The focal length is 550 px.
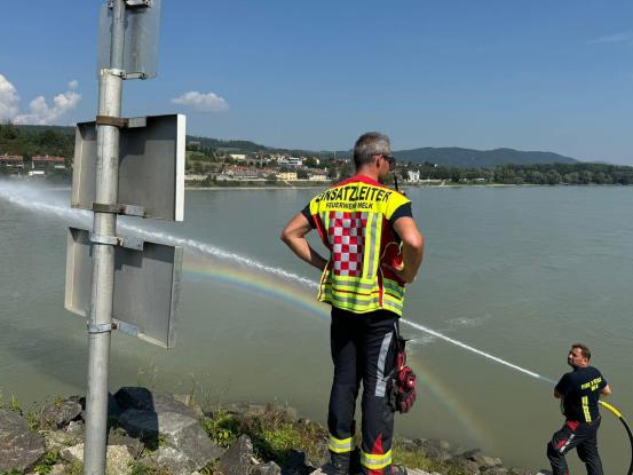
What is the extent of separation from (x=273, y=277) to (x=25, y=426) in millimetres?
17023

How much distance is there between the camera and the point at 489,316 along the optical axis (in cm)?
1715

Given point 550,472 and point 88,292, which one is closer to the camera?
point 88,292

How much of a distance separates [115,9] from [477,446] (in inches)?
337

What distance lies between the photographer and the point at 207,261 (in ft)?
78.9

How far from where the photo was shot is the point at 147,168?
10.2 ft

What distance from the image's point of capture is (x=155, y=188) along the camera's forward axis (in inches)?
121

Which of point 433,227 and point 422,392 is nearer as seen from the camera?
point 422,392

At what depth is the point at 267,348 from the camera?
1293 cm

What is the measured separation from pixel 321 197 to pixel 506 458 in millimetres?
7217

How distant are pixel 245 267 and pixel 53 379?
44.2ft

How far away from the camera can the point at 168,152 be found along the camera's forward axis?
3.00 metres

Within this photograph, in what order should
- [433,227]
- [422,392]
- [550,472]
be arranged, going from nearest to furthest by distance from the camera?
[550,472]
[422,392]
[433,227]

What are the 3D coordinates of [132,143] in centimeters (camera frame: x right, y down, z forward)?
(-108, -55, 321)

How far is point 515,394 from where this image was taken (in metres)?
11.2

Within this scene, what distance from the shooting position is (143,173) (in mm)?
3142

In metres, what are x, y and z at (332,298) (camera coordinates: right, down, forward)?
(0.10, 0.39, 3.52)

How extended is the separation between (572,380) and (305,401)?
613 cm

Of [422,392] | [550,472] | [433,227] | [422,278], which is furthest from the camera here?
[433,227]

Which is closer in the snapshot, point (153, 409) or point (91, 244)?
point (91, 244)

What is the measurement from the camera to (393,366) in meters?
3.52

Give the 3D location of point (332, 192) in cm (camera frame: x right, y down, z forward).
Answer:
(10, -29, 351)

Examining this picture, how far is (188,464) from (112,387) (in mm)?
5402
